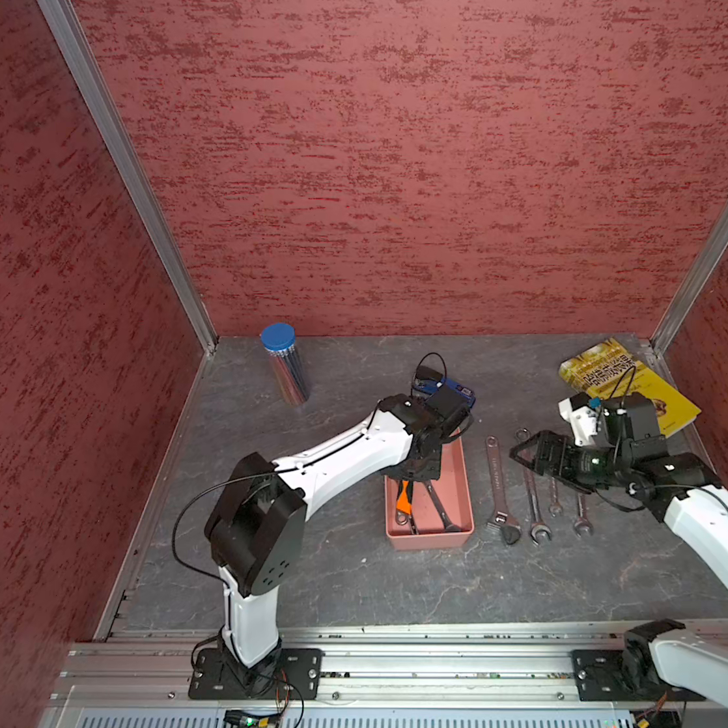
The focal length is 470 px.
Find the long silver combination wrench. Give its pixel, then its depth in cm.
(502, 514), 92.7 cm
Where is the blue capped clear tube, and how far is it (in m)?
(278, 339), 0.954 m
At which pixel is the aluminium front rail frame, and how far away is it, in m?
(463, 704), 0.735 m
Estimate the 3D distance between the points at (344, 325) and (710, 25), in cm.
92.0
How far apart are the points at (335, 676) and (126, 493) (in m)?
0.535
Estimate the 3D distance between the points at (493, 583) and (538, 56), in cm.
89.9
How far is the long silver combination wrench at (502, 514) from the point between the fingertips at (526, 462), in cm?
18.1
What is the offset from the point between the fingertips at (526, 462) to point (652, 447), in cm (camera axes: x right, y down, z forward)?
12.1, -5.0, -18.2
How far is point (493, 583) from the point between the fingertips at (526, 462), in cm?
24.0
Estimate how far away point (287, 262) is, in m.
1.082
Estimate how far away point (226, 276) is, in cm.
112.2
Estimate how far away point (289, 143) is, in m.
0.879
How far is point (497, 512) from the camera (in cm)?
93.0
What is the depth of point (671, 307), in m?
1.176
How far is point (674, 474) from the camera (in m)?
0.559
